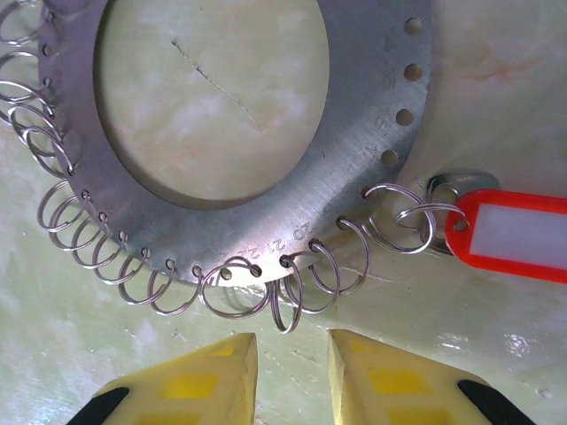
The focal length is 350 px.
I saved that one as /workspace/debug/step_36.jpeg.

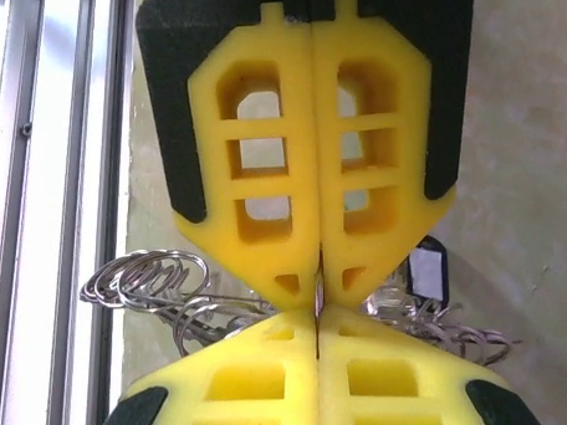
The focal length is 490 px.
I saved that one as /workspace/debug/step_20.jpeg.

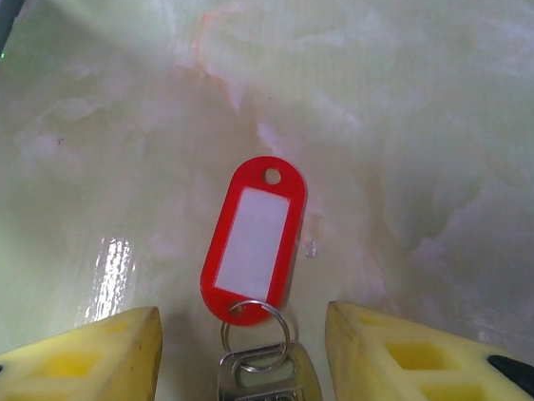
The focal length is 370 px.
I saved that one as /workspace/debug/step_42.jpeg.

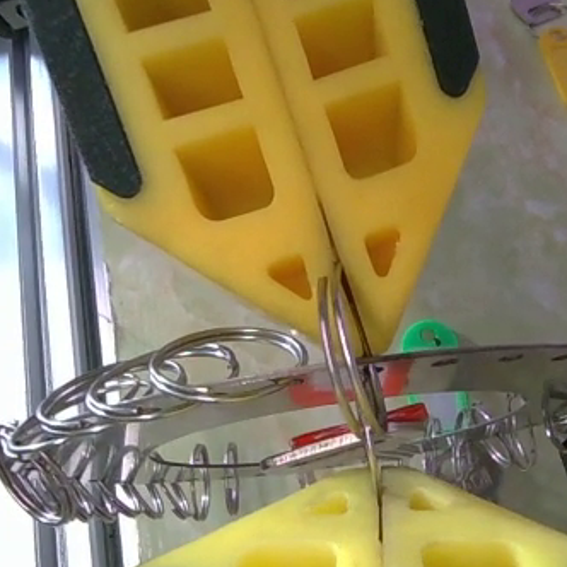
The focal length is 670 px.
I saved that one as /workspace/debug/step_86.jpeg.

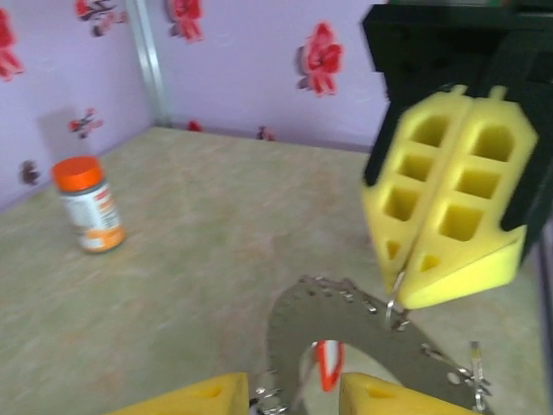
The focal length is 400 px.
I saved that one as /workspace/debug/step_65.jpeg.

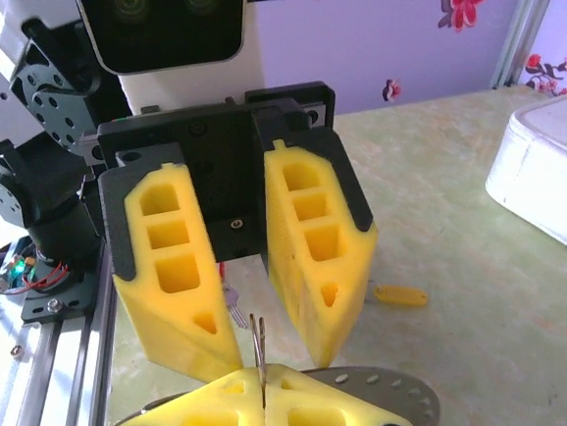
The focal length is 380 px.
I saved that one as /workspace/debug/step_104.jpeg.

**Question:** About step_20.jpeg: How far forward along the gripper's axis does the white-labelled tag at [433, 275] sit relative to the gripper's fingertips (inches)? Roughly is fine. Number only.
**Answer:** 5

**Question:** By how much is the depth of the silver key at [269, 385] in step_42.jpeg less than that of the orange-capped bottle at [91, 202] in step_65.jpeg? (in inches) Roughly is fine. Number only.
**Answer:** 14

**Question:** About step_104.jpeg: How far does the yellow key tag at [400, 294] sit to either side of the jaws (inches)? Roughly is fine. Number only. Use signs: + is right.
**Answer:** +5

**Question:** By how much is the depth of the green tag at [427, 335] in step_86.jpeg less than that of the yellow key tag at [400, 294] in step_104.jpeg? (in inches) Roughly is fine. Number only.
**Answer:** 4

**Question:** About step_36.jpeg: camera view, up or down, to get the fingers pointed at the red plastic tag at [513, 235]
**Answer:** up

